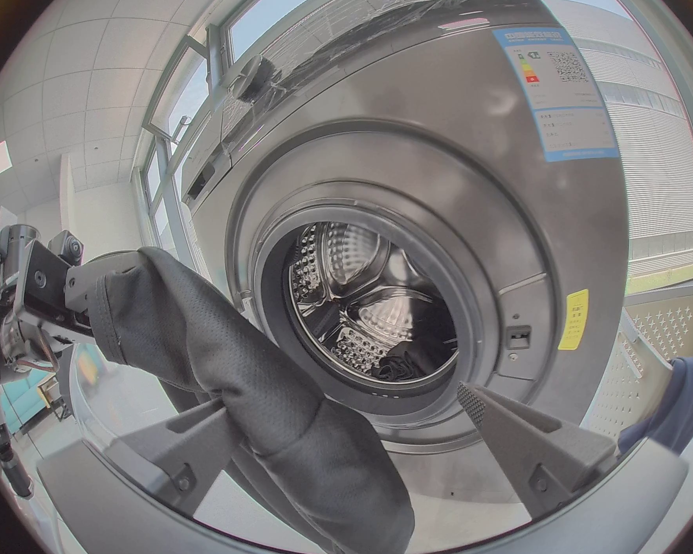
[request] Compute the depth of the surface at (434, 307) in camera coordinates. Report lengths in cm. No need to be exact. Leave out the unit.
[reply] 47
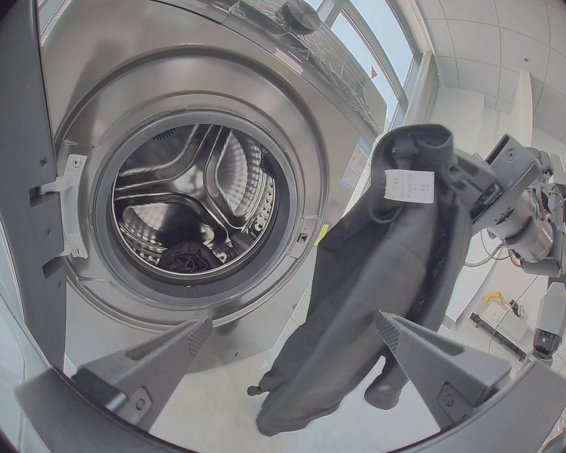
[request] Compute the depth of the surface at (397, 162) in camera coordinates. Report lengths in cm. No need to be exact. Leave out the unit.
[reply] 10
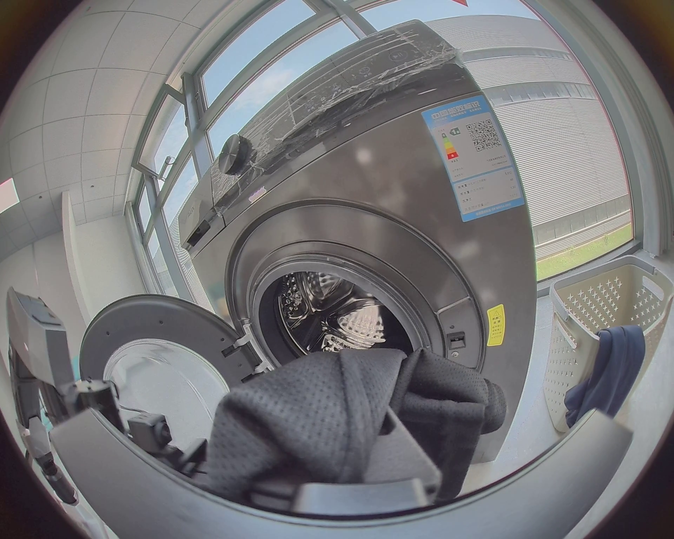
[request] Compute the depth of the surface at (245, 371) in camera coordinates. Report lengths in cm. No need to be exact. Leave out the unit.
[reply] 33
